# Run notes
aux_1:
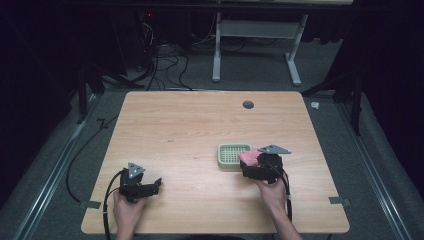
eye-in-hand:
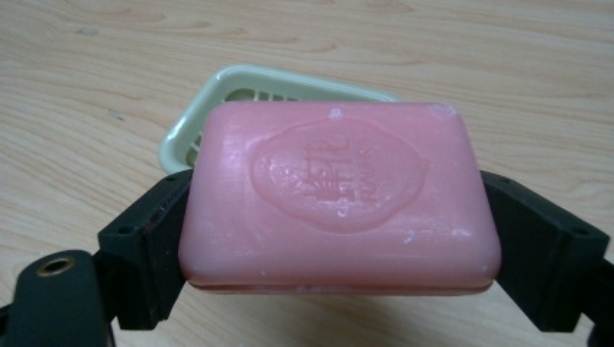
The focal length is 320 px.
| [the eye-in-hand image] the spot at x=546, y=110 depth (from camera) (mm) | 194 |
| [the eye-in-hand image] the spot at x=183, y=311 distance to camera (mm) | 152 |
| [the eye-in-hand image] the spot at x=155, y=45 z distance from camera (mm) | 266 |
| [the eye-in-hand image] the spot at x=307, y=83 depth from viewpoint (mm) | 176 |
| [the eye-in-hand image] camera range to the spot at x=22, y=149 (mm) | 219 |
